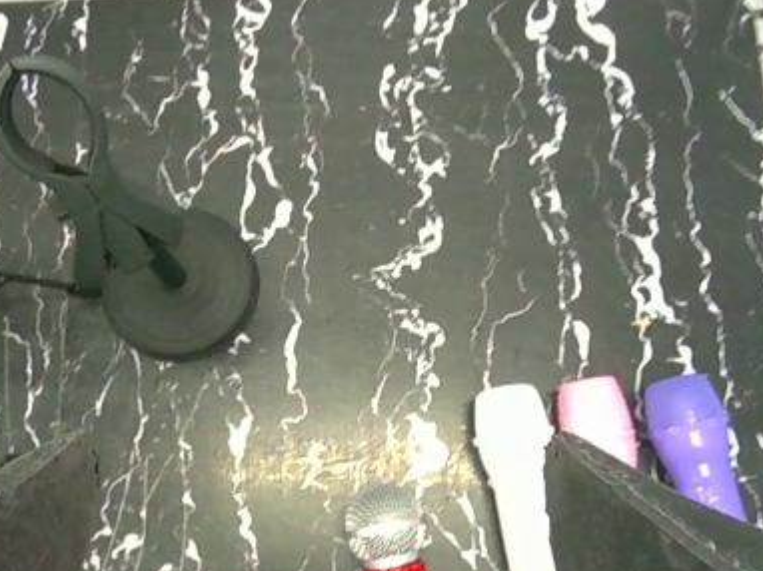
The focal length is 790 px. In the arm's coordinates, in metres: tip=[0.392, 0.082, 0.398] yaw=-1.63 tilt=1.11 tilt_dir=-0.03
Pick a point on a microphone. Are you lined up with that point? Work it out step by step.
Microphone: pixel (384, 520)
Where the gripper would land if lowered straight down: (353, 519)
Offset right in the image ≈ 0.019 m
Offset up in the image ≈ -0.001 m
Image right, in the arm's axes = (cos(yaw), sin(yaw)) = (cos(-1.63), sin(-1.63)) = (-0.059, -0.998)
Image up, in the arm's axes = (-sin(yaw), cos(yaw)) = (0.998, -0.059)
Move = offset right · image right + offset up · image up = 0.019 · (-0.059, -0.998) + (-0.001) · (0.998, -0.059) = (-0.002, -0.019) m
New position = tip + move = (0.392, 0.082) + (-0.002, -0.019) = (0.390, 0.063) m
Length of the move = √((-0.002)² + (-0.019)²) = 0.019 m
Lined up (within 0.02 m)? 0.019 < 0.02, so yes
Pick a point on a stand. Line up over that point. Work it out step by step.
Stand: pixel (174, 280)
Where the gripper would land if lowered straight down: (353, 519)
Offset right in the image ≈ -0.119 m
Offset up in the image ≈ 0.156 m
Image right, in the arm's axes = (cos(yaw), sin(yaw)) = (cos(-1.63), sin(-1.63)) = (-0.059, -0.998)
Image up, in the arm's axes = (-sin(yaw), cos(yaw)) = (0.998, -0.059)
Move = offset right · image right + offset up · image up = -0.119 · (-0.059, -0.998) + 0.156 · (0.998, -0.059) = (0.163, 0.110) m
New position = tip + move = (0.392, 0.082) + (0.163, 0.110) = (0.555, 0.192) m
Length of the move = √(0.163² + 0.110²) = 0.197 m
Lined up before moving (within 0.02 m)? 0.197 ≥ 0.02, so no
